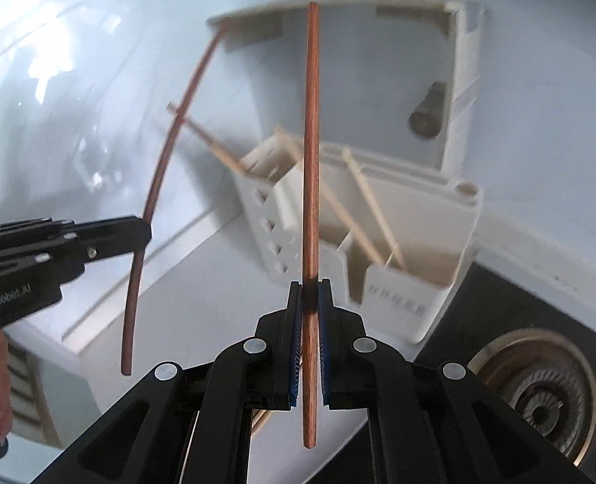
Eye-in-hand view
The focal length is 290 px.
How far does point 349,193 lie from the point of view of this shot? (Unit: centimetres) Roughly is fine. 21
I want to know how far point 501,86 is from the camera. (Unit: centimetres) Roughly is fine. 20
Point 294,218 is how far from the camera? (Unit: centimetres) Roughly is fine. 22
Range to point 462,298? (Unit: centimetres) Roughly is fine. 28
Which one is closer up, point 199,88 or point 377,237? point 377,237
What is the true 3D distance from point 377,237 to point 199,88? (Unit: centimetres) Roughly is fine. 26
Looking at this photo, what's the depth of point 494,202? (Unit: centimetres) Roughly is fine. 30
